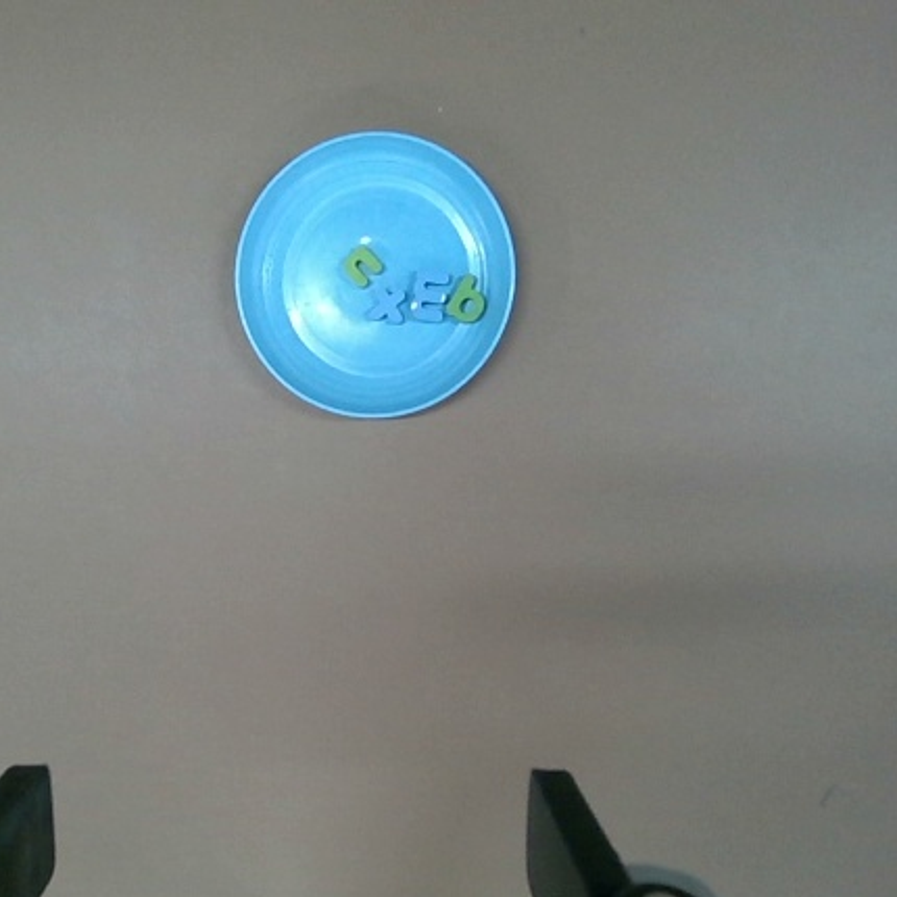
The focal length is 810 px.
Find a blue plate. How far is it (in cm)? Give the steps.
Location: (378, 249)
Edges: (375, 132), (375, 416)
Size in the image = 416 − 132 = 284 px
True size ≈ 19.9 cm
Depth = focal length × true size / size in the image = 810 × 19.9 / 284 = 56.8 cm
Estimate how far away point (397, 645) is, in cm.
63.6
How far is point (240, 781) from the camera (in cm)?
66.1
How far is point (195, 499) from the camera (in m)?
0.63
